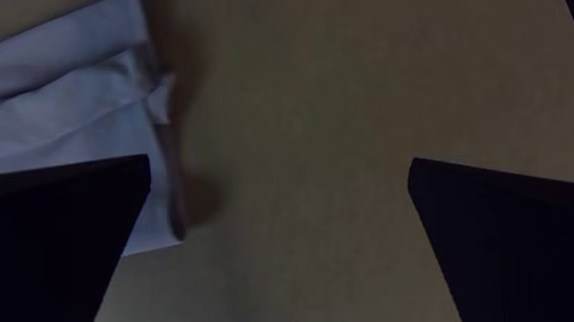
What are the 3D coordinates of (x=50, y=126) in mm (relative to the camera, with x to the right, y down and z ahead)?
(-188, -19, 294)

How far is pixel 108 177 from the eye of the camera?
0.284 ft

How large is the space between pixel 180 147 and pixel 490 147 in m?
0.224

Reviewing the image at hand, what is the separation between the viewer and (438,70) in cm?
28.5

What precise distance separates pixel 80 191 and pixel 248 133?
0.216 metres

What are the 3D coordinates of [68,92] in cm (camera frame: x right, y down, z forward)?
(-17.1, -4.7, 29.1)

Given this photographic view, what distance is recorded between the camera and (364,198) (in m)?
0.283

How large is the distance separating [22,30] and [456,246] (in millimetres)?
373

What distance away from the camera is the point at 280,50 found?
0.959 feet

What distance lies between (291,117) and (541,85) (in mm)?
198

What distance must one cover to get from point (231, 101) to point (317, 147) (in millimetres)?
69

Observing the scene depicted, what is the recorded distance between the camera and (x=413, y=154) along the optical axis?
0.283m

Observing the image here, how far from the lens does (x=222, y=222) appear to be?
28.7 centimetres

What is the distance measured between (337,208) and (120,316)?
18.3 cm

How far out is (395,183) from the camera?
0.283m

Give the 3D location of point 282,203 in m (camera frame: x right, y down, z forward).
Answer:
(-0.003, 0.029, 0.286)

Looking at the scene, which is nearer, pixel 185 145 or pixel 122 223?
pixel 122 223

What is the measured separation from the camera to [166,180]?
28.8 cm

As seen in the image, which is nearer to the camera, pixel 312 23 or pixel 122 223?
pixel 122 223

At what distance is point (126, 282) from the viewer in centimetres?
28.7
